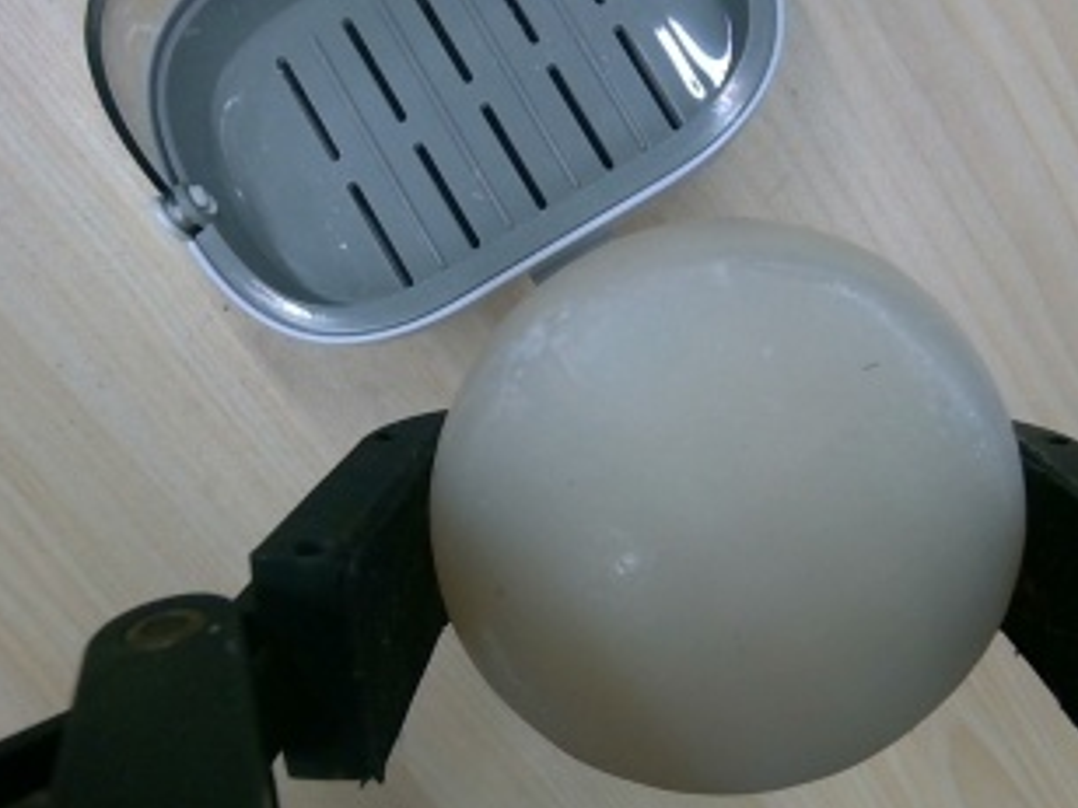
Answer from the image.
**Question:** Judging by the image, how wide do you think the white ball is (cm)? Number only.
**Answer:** 6

